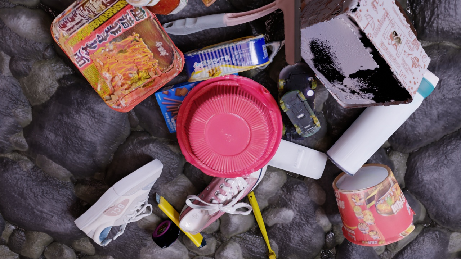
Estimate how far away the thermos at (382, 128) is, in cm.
60.2
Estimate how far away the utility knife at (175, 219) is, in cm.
72.1
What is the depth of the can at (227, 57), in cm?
56.5
